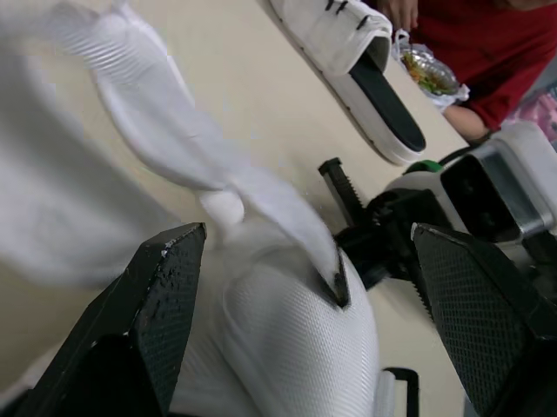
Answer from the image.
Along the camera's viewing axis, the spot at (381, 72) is 0.415 m out.
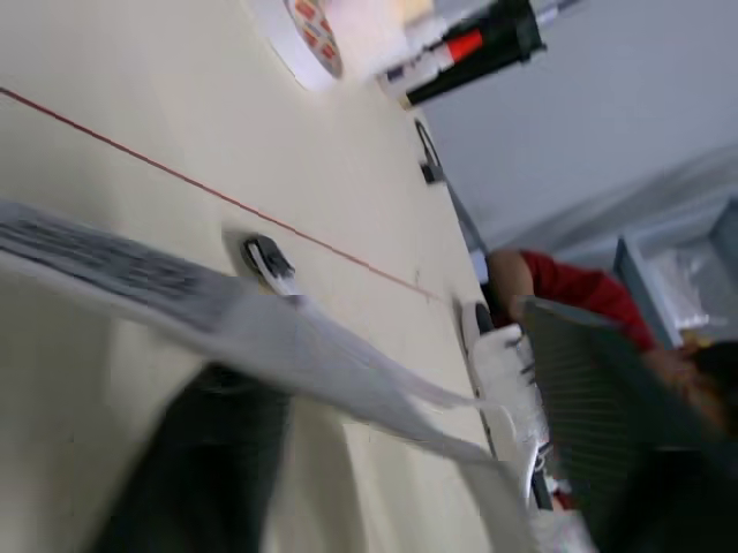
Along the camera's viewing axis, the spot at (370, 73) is 0.404 m out.
